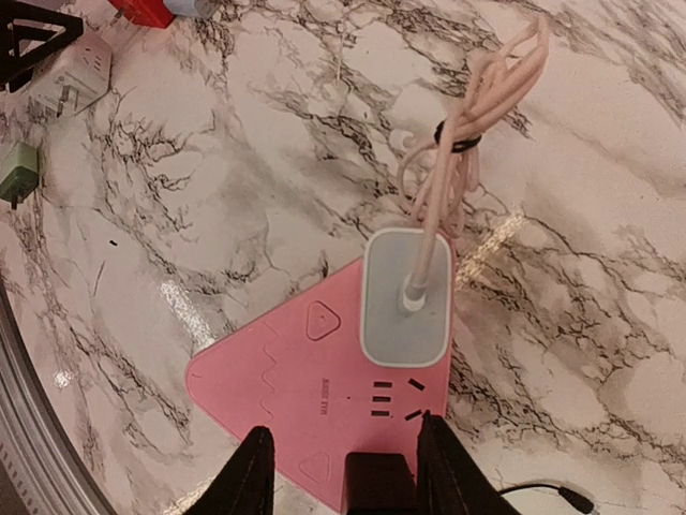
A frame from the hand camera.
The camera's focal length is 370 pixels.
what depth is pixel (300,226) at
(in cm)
20.1 centimeters
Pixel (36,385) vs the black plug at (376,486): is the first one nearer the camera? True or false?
False
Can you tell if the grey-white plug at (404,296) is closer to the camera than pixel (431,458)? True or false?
False
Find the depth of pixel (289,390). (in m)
0.147 meters
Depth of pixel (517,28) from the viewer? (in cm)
19.1 centimeters
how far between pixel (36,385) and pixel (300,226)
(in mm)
272 millimeters
